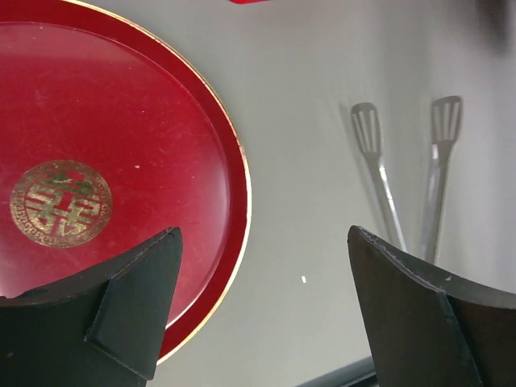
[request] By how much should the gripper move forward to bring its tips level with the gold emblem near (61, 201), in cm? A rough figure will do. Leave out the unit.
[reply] 7
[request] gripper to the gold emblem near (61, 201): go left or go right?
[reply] left
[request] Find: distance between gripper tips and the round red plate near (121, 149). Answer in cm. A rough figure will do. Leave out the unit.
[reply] 18
